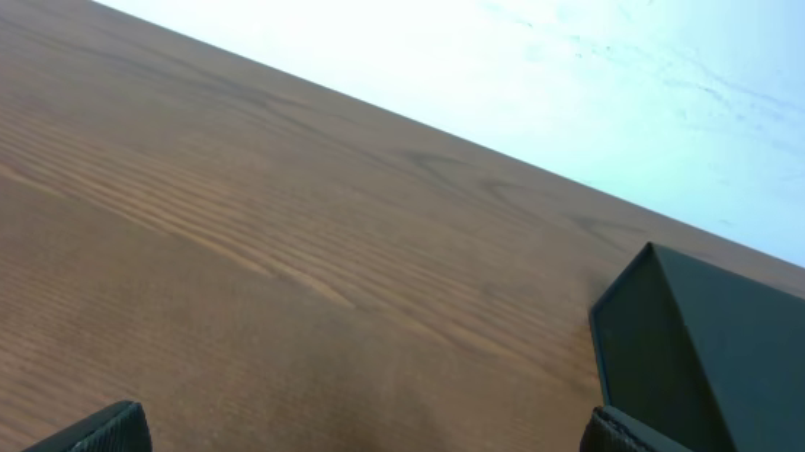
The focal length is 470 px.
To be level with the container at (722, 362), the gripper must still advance 13.9 centimeters.
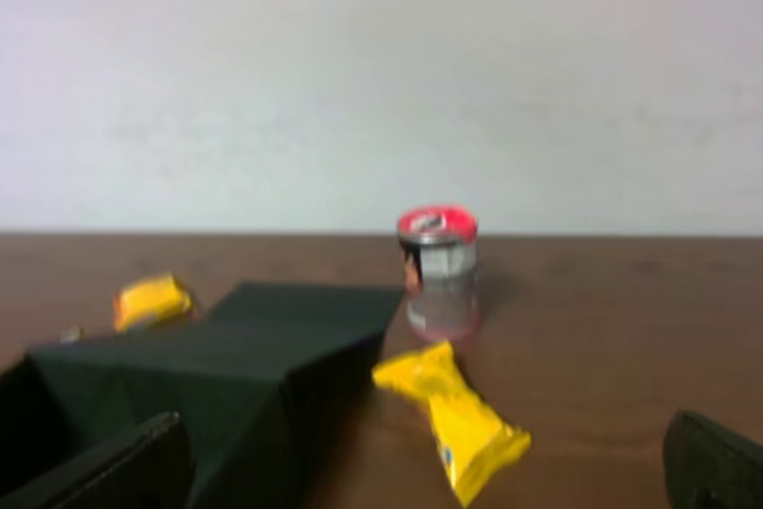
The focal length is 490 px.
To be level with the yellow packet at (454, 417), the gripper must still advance 17.1 centimeters.
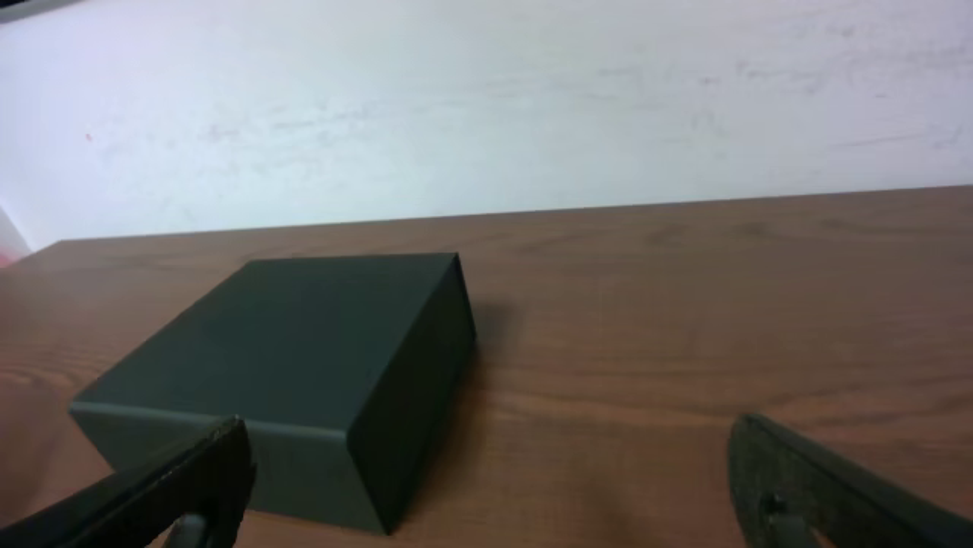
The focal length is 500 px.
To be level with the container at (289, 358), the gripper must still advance 17.3 centimeters.
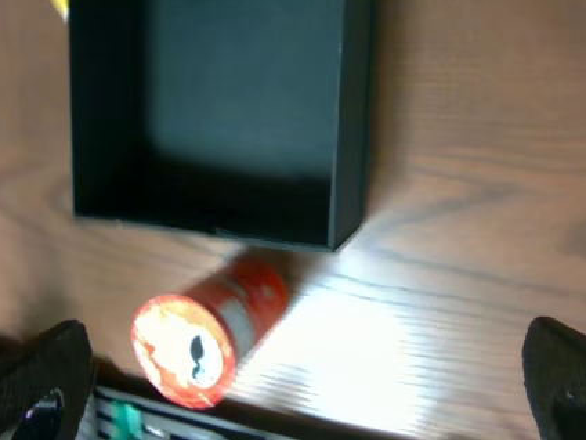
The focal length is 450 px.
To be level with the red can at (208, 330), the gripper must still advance 14.0 centimeters.
